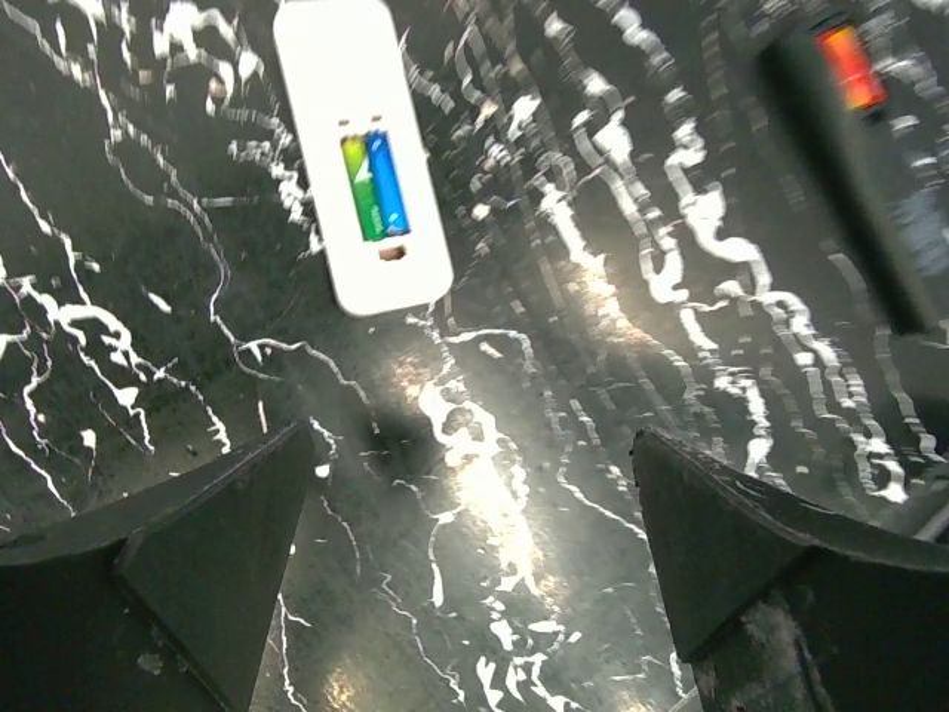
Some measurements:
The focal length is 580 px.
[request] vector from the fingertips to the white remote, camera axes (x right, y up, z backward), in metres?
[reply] (-0.056, 0.151, -0.089)
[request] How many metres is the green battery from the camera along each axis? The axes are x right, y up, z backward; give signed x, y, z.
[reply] (-0.050, 0.089, -0.236)
